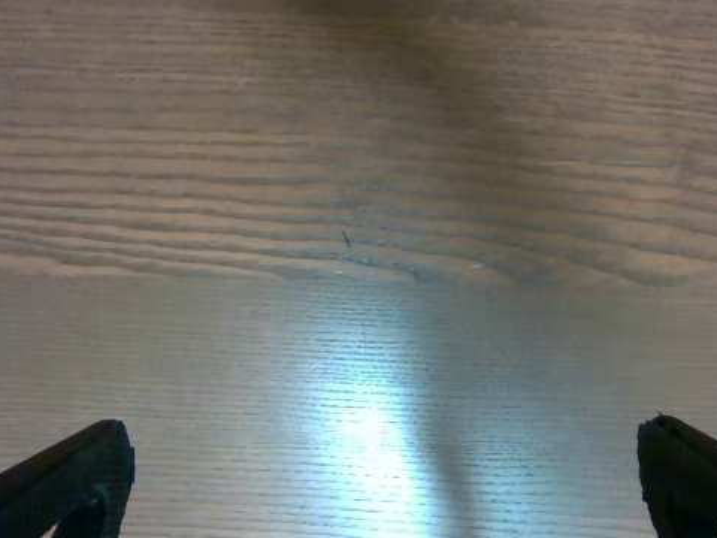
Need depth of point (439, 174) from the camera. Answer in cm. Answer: 27.4 cm
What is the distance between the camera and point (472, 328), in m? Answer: 0.289 m
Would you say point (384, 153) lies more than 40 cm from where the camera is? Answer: No
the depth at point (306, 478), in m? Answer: 0.310 m
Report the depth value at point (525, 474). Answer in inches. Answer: 12.0 in
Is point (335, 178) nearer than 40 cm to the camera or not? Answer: Yes
